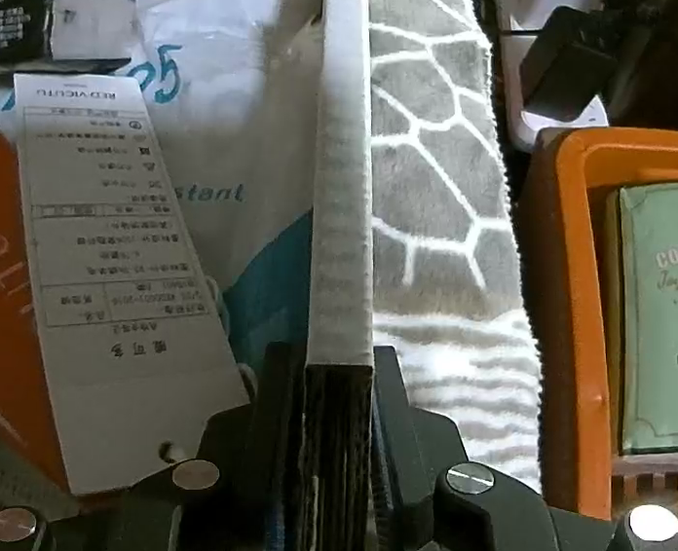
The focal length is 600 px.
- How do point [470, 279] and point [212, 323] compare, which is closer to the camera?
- Point [212, 323] is in front.
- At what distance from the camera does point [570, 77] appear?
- It's roughly 352 millimeters from the lens.
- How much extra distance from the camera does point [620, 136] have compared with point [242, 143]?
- About 101 millimeters further away.
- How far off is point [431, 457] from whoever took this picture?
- 87 millimeters.
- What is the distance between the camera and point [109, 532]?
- Estimated at 70 millimeters.
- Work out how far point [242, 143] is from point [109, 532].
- 111 millimeters
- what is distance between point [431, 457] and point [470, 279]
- Just about 88 millimeters.
